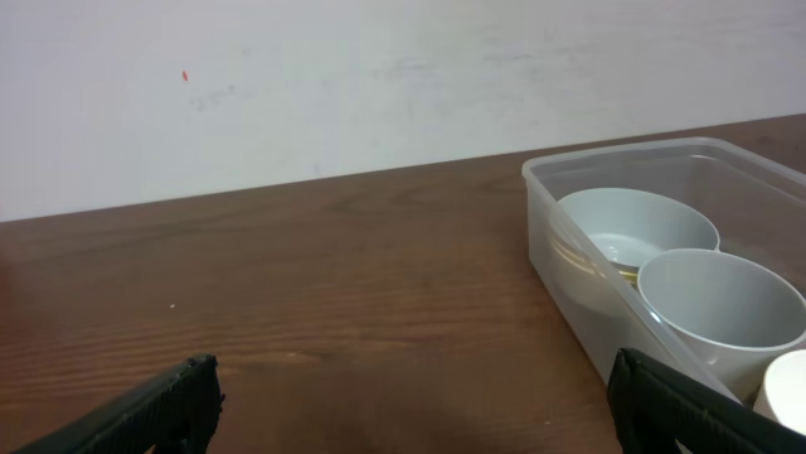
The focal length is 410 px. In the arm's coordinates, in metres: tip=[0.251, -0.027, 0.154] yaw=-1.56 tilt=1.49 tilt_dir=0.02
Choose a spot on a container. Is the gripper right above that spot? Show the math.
Container: at (739, 188)
Where the gripper would land: below the picture
Error right in the picture ≈ 0.262 m
Error up in the picture ≈ 0.232 m
Picture right, in the arm's axes = (cos(yaw), sin(yaw)) = (cos(-1.56), sin(-1.56)) = (0.011, -1.000)
Picture up, in the arm's axes = (-sin(yaw), cos(yaw)) = (1.000, 0.011)
Move = error right * picture right + error up * picture up = 0.262 * (0.011, -1.000) + 0.232 * (1.000, 0.011) = (0.235, -0.259) m
Target = tip + move = (0.251, -0.027) + (0.235, -0.259) = (0.486, -0.286) m
Distance to move = sqrt(0.235^2 + (-0.259)^2) = 0.350 m
Lined up (within 0.02 m)? 0.350 >= 0.02, so no
